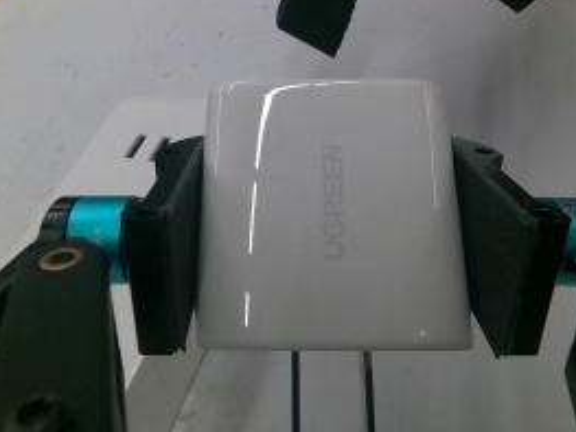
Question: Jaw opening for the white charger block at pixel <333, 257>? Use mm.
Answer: 40 millimeters.

